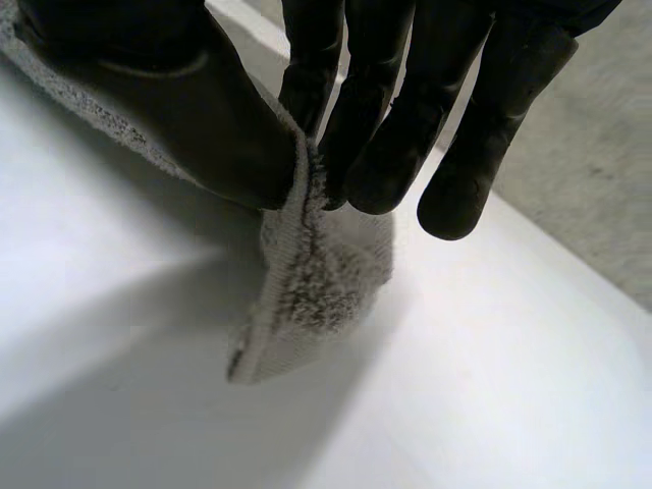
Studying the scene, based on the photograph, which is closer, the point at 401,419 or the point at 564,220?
the point at 401,419

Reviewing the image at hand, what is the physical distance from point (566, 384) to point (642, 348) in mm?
223

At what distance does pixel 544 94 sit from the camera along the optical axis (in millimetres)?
555

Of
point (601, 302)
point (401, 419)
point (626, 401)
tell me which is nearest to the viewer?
point (401, 419)

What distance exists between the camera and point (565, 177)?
57.0 cm

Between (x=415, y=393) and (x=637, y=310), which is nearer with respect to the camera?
(x=415, y=393)

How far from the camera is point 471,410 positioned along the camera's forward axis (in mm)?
203

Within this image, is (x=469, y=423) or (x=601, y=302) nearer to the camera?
(x=469, y=423)

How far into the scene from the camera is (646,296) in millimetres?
560

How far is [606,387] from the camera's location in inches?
11.44

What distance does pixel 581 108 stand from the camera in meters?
0.540

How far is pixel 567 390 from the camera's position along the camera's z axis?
259 millimetres

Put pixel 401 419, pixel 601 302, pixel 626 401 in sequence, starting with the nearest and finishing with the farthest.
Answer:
pixel 401 419 → pixel 626 401 → pixel 601 302

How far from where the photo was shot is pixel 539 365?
0.872ft

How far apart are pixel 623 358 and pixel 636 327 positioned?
141 mm

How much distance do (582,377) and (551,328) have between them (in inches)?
1.74

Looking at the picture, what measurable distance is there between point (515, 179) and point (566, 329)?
1.085 feet

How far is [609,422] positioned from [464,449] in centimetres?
14.5

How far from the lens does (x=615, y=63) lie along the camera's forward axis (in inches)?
20.08

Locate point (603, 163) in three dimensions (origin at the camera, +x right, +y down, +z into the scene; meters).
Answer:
(0.385, -0.106, 0.544)

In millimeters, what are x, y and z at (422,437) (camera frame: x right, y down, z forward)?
(45, 88, 180)

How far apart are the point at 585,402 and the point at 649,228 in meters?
0.408

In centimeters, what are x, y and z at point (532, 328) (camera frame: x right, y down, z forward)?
(15.8, 6.6, 30.0)
